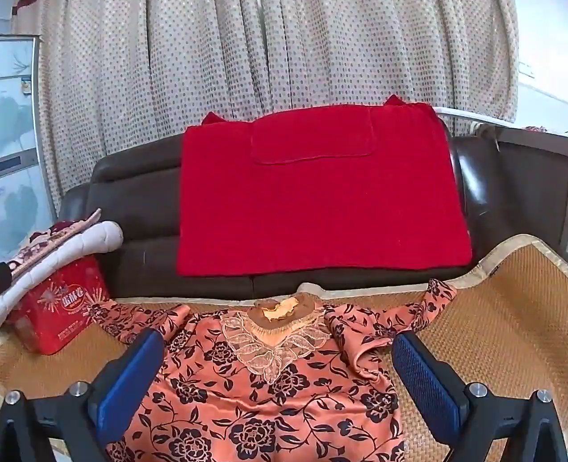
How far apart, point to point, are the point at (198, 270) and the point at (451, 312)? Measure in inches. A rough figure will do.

27

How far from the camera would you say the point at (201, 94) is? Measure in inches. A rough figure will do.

40

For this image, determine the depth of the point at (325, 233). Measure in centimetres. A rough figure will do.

76

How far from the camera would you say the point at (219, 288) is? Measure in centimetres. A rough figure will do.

79

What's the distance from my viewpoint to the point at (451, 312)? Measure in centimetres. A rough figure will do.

52

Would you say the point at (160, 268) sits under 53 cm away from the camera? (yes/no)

no

